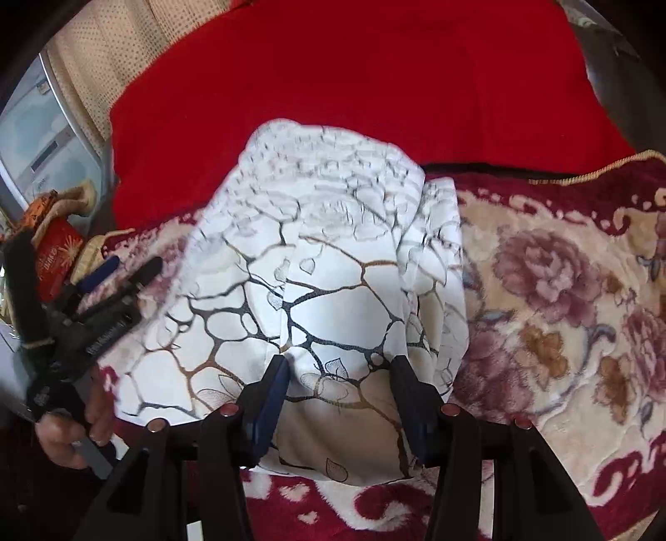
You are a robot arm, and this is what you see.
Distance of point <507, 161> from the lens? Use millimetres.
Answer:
Approximately 287 millimetres.
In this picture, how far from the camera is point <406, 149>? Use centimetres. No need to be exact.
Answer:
Looks like 34 centimetres.
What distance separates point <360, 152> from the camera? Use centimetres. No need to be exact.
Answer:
Roughly 22 centimetres from the viewpoint.
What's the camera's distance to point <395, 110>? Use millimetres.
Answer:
Around 316 millimetres.
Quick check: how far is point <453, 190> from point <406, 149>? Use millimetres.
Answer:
Roughly 138 millimetres.
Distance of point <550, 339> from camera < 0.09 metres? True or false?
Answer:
False
